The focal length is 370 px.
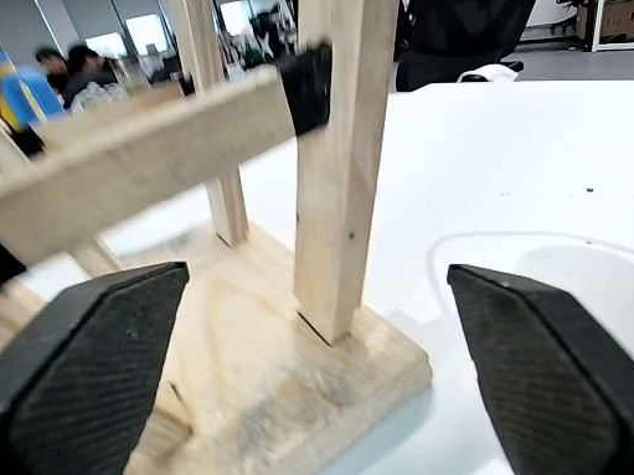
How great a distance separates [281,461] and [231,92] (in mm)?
140

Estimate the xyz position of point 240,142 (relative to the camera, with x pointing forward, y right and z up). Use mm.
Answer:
(124, -25, 31)

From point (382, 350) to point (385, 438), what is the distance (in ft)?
0.13

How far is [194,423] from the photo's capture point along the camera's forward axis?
0.17 metres

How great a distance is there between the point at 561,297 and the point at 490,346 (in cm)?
1.8

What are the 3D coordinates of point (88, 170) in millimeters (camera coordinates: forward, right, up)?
(104, -63, 19)

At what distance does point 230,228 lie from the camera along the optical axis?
31.0 centimetres

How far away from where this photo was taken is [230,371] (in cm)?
19.4

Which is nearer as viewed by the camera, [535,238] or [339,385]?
[339,385]

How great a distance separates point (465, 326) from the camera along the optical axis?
0.09 meters

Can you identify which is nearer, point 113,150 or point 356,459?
point 113,150

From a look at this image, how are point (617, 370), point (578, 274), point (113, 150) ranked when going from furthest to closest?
point (578, 274) → point (113, 150) → point (617, 370)

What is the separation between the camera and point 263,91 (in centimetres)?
12.1

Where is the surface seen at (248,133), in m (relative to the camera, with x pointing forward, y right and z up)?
(0.124, -0.023, 0.034)

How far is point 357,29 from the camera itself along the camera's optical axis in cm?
11.7

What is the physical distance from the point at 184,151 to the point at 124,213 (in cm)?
2.6

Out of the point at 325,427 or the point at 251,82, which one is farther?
the point at 325,427

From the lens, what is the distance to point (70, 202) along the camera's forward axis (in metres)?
0.10

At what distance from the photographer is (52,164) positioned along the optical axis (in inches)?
3.95

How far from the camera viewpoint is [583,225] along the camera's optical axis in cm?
26.5

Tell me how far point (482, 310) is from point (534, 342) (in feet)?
0.06

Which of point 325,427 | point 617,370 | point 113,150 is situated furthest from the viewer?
point 325,427

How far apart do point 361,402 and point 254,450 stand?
4.9 cm
